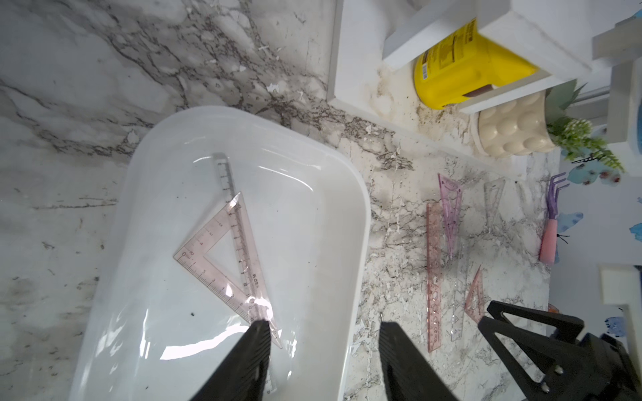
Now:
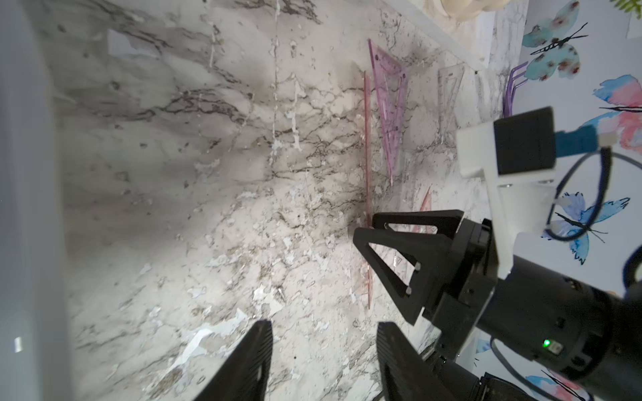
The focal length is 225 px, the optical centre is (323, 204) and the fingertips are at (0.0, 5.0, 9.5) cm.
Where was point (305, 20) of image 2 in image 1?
[407, 170]
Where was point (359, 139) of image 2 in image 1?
[431, 228]
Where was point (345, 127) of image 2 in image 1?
[423, 221]
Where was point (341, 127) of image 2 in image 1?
[420, 221]
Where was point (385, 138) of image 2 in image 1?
[447, 228]
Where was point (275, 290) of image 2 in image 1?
[379, 315]
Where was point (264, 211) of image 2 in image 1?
[379, 265]
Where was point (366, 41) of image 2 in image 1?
[436, 174]
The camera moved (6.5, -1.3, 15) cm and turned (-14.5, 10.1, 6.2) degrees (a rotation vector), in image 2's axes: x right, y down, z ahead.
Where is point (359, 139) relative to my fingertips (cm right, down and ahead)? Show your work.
Same point in image 1: (431, 228)
Lens distortion: small
With the camera's turn undone = (431, 228) rotated by (14.5, -10.1, -6.2) degrees = (385, 162)
Parallax in x = 385 - 359 = 26 px
Pixels from centre = 385 - 323 = 62 px
Depth = (focal length · move right - pixels from centre · move ahead) / parallax = (225 · 6.5 - 62 · 15) / 26 = (1462.5 - 930) / 26 = 532.5 / 26 = 20.5 cm
Right of the camera ≈ 3.3 cm
Down from the camera ≈ -5.5 cm
Offset = (right, down, depth) - fingertips = (3.3, -5.5, 20.5) - (0.0, 5.0, 9.5) = (3.3, -10.5, 11.0) cm
Between the fingers? no
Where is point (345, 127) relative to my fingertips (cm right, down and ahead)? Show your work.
Same point in image 1: (423, 221)
Lens distortion: small
With the camera's turn undone = (423, 221) rotated by (14.5, -10.1, -6.2) degrees = (378, 156)
Parallax in x = 378 - 345 = 33 px
Pixels from centre = 378 - 323 = 55 px
Depth = (focal length · move right - pixels from centre · move ahead) / parallax = (225 · 6.5 - 55 · 15) / 33 = (1462.5 - 825) / 33 = 637.5 / 33 = 19.3 cm
Right of the camera ≈ 1.9 cm
Down from the camera ≈ -6.2 cm
Offset = (right, down, depth) - fingertips = (1.9, -6.2, 19.3) - (0.0, 5.0, 9.5) = (1.9, -11.2, 9.8) cm
Between the fingers? no
